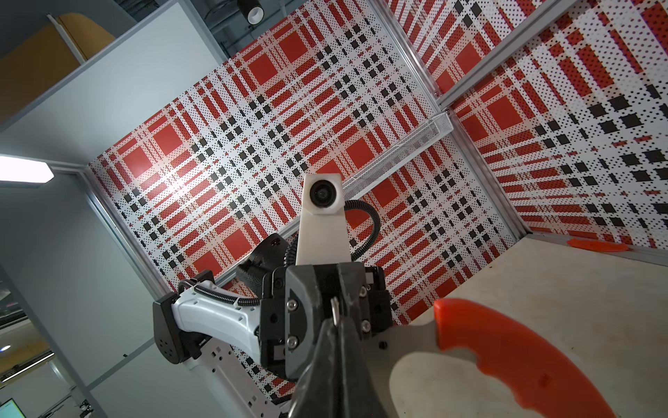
[INFO] camera depth of the spot at pixel 586,268: 49 centimeters
[INFO] distance from camera to the spot at pixel 366,87: 76 centimeters
[INFO] nearer to lens (the spot at pixel 355,342 / the spot at pixel 323,238): the spot at pixel 355,342
[INFO] the spot at pixel 588,174 z-depth: 49 centimeters
[INFO] the spot at pixel 420,242 distance from viewpoint: 77 centimeters
[INFO] line length the spot at pixel 366,87 to the spot at pixel 355,342: 79 centimeters
[INFO] the spot at pixel 300,92 depth (from camera): 75 centimeters
[INFO] straight-line distance the spot at pixel 588,174 to the spot at pixel 420,242: 42 centimeters
